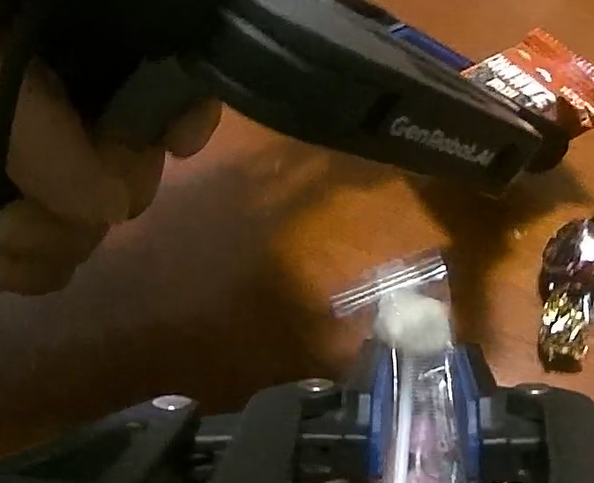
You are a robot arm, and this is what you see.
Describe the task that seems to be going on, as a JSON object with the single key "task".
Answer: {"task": "picking up or handling wrapped items on a wooden surface with a gripper"}
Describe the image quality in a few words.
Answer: Dim, grainy and somewhat blurry.
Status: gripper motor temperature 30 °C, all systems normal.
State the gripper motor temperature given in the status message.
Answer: The gripper motor temperature is 30 °C.
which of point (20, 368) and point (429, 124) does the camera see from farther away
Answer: point (20, 368)
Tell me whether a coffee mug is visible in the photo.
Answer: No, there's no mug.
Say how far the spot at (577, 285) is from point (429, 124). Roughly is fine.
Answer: 10cm
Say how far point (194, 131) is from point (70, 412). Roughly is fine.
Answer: 10cm
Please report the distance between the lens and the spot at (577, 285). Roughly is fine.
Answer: 20cm
